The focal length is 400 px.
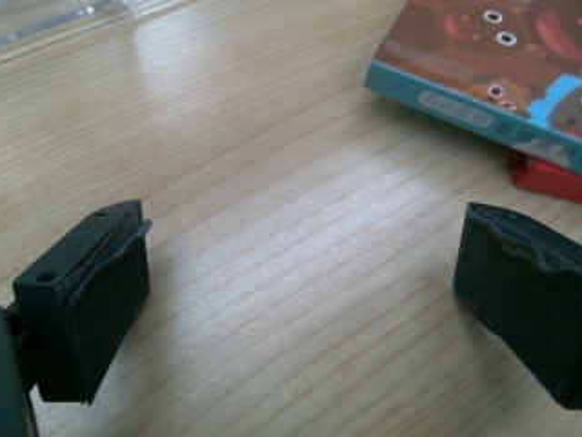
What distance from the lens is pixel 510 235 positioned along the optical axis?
0.076m

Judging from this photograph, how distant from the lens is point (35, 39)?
0.136m

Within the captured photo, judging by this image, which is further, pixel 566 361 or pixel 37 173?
pixel 37 173

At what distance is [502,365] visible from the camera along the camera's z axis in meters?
0.097

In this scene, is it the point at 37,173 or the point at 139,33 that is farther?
the point at 139,33

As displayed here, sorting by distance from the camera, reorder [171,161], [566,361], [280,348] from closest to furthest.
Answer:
[566,361] → [280,348] → [171,161]

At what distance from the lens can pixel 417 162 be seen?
4.82 inches

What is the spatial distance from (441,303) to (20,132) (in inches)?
5.23

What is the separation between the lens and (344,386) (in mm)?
92

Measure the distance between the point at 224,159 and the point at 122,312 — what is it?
58 millimetres

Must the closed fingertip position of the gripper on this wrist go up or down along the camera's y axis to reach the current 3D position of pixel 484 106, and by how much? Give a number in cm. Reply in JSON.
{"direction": "up", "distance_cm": 3.1}

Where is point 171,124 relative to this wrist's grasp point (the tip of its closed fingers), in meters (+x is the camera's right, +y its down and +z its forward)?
(-0.039, -0.032, 0.011)

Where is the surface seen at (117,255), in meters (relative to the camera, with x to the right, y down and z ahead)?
(-0.032, 0.007, 0.071)

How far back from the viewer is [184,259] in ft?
0.337

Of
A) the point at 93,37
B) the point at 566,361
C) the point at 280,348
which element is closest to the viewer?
the point at 566,361

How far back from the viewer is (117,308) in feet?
0.237

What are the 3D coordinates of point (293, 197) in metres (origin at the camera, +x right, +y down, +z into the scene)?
(0.000, -0.006, 0.114)

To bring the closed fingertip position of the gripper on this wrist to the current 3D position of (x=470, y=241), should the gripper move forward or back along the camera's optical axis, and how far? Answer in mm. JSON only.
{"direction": "back", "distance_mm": 26}

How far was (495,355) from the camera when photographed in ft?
0.321

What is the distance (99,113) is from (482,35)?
0.120m

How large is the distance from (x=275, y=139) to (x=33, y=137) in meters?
0.076

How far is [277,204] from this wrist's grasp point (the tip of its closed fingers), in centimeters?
0.8

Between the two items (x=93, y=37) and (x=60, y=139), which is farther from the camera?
(x=93, y=37)

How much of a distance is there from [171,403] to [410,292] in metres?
0.064

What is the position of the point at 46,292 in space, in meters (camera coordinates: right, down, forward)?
(-0.036, 0.011, 0.055)

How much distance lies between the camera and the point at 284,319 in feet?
0.321
